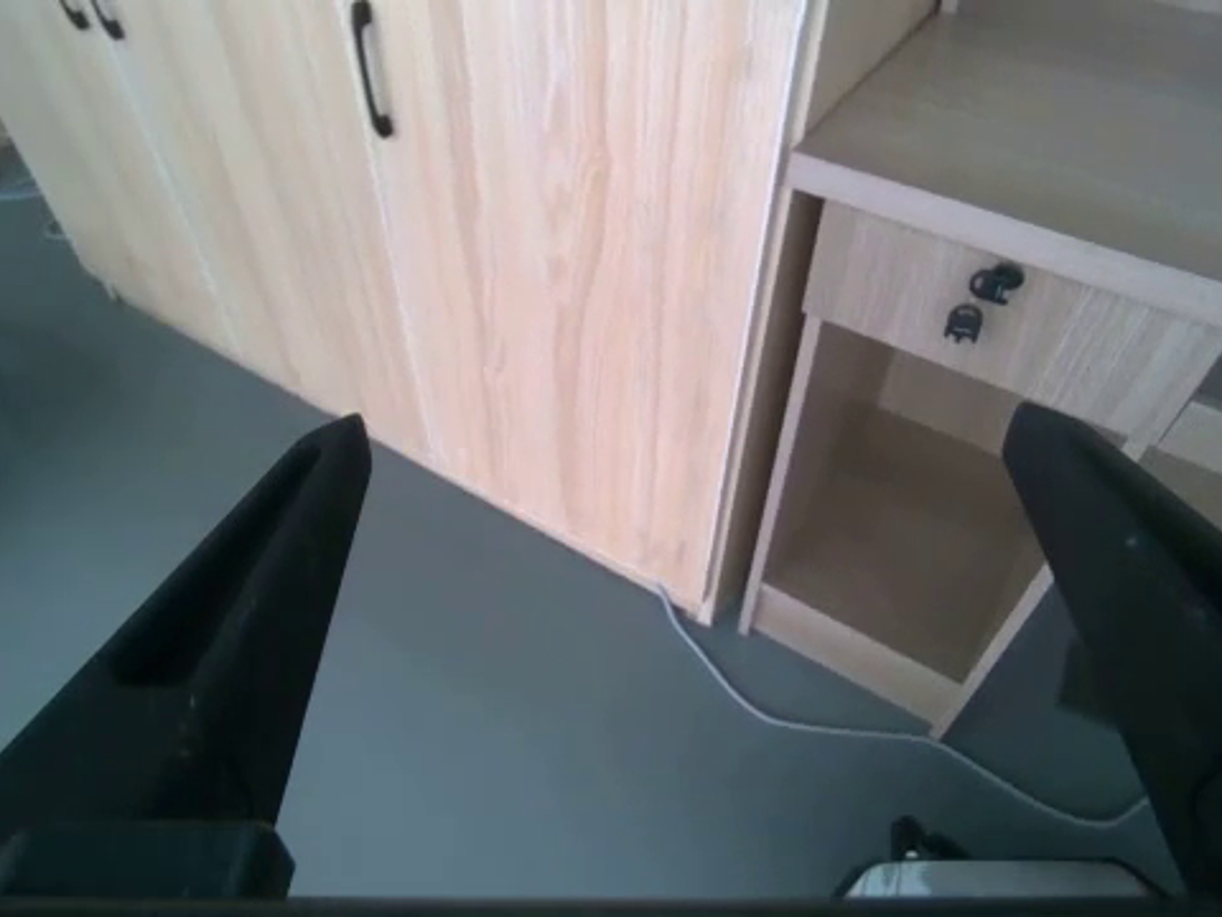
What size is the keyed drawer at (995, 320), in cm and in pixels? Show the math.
Physical size ≈ 27.5 cm
Edges: (816, 257), (1188, 389)
Apparent size = √((1188 − 816)² + (389 − 257)²) = 395 px
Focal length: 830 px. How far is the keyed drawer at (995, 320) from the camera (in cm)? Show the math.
Distance = focal length × physical size ÷ apparent size = 830 × 27.5 ÷ 395 = 57.8 cm
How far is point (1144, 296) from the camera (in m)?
0.53
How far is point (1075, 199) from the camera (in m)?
0.56
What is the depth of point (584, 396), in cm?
88.7
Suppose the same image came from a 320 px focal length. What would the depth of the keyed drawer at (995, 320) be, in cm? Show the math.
Distance = focal length × physical size ÷ apparent size = 320 × 27.5 ÷ 395 = 22.3 cm
